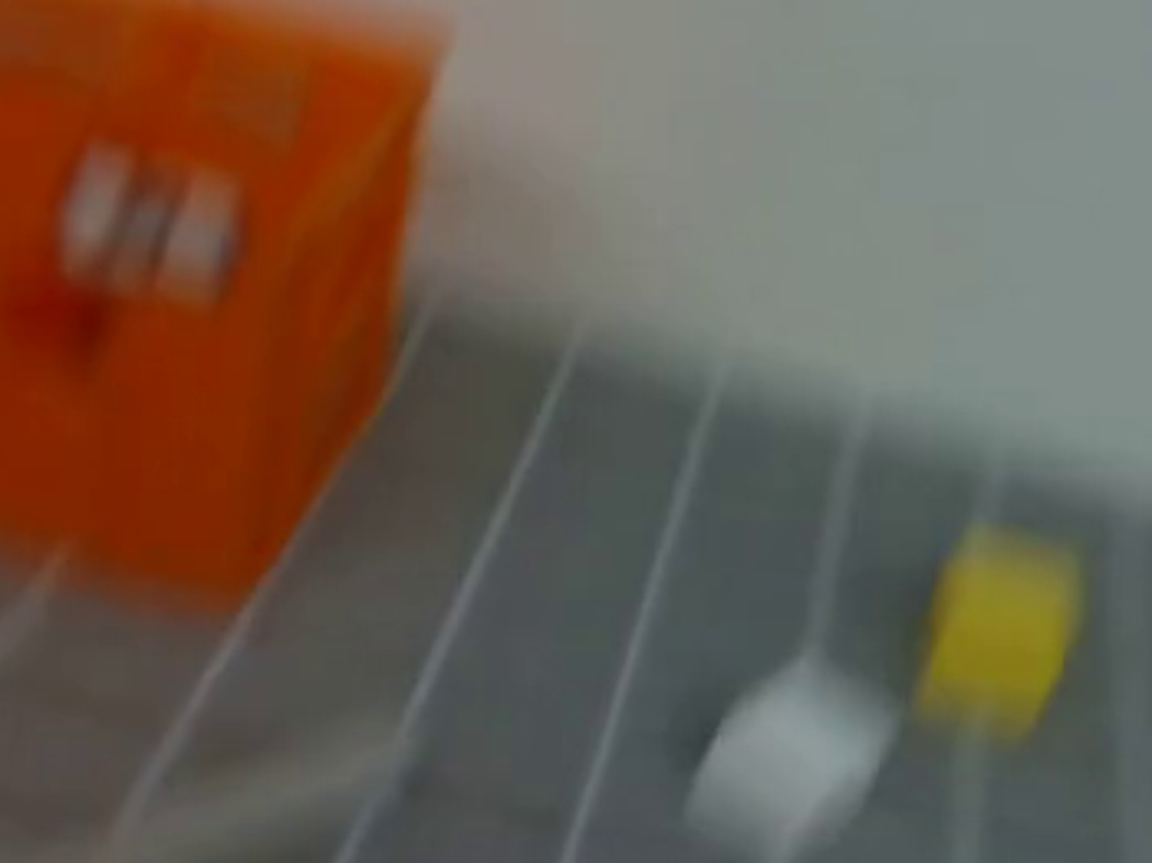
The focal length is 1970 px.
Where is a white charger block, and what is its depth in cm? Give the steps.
Position in the image: (801, 746)
Edge pixels: (721, 726), (860, 801)
Size in pixels = sqrt((860 - 721)^2 + (801 - 726)^2) = 158 px
Actual size: about 4.1 cm
Depth = focal length * actual size / size in pixels = 1970 * 4.1 / 158 = 51.1 cm
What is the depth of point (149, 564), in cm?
49.4
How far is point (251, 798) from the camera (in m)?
0.440
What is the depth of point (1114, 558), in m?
0.630
